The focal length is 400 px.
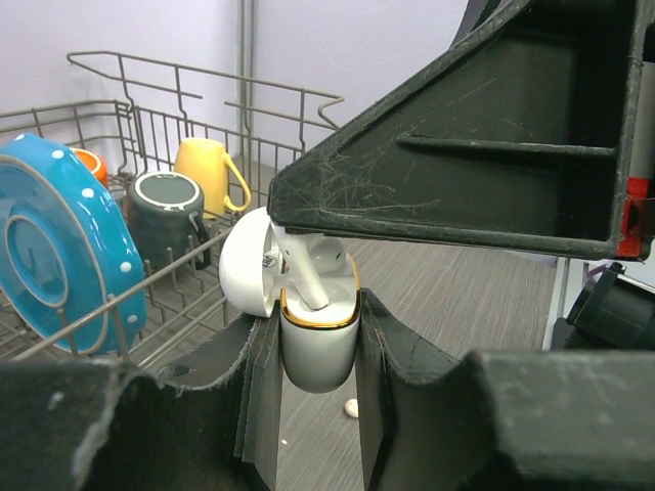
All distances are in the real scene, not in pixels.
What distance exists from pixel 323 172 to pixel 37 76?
0.68 m

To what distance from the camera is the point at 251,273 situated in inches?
3.96

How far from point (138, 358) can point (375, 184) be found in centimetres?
40.1

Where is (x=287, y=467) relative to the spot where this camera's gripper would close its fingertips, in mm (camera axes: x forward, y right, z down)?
(192, -32, 170)

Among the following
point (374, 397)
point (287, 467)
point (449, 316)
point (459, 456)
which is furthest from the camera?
point (449, 316)

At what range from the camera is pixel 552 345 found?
512 mm

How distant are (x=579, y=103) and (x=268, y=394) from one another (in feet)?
0.34

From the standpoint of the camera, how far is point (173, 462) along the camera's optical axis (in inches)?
1.80

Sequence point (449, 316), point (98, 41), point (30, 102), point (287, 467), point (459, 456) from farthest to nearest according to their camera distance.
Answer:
point (98, 41), point (30, 102), point (449, 316), point (287, 467), point (459, 456)

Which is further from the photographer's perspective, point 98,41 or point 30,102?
point 98,41

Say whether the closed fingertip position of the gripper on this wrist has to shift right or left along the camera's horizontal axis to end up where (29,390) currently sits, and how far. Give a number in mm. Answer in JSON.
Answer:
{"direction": "left", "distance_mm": 21}

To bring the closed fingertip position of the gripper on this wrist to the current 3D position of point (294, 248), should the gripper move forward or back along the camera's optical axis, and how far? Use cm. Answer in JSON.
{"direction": "back", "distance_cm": 4.4}

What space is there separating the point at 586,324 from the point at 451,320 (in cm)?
16.5

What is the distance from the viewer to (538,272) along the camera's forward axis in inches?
26.09

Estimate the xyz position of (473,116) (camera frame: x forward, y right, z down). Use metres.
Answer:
(0.100, 0.036, -0.033)

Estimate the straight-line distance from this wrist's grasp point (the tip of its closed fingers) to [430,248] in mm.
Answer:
567

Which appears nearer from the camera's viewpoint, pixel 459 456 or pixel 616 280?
pixel 459 456

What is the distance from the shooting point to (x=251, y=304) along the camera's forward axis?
0.341 ft

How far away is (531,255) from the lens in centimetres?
71.3

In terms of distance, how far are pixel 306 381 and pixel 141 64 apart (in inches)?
29.79

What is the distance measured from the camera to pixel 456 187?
0.328 feet

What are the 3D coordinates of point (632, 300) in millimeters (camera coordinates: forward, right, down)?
(375, 288, 50)

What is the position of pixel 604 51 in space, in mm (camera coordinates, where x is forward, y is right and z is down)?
(95, 66, -47)

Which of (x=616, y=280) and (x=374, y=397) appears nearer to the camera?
(x=374, y=397)

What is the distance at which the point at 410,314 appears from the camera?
1.750 feet

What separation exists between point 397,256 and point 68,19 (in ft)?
1.99

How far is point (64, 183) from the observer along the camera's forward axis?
0.27m
